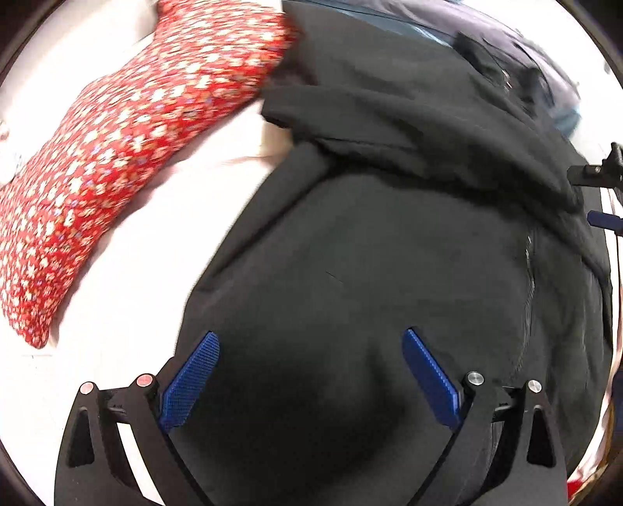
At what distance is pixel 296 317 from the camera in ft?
0.536

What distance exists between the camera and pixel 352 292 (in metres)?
0.170

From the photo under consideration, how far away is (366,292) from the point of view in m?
0.170

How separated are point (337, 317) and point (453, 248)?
11.5 centimetres

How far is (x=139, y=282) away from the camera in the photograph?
17.8cm

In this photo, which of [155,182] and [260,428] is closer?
[260,428]

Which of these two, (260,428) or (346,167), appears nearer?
(260,428)

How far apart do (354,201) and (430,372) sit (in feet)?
0.469

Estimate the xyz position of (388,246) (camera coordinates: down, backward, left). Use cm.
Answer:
(-1.0, -17.9, -6.0)

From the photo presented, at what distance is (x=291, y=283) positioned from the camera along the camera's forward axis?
17.0 cm

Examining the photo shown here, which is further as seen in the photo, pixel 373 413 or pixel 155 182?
pixel 155 182

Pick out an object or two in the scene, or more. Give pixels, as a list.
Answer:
- red floral garment [117, 156]

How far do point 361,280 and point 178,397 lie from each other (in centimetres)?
14.0

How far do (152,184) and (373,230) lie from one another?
22.3cm

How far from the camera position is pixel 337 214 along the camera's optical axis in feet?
0.605

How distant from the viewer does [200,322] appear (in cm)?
15.7

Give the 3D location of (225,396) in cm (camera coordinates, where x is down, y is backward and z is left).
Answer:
(9.7, -14.2, 6.0)

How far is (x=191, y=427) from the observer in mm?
131
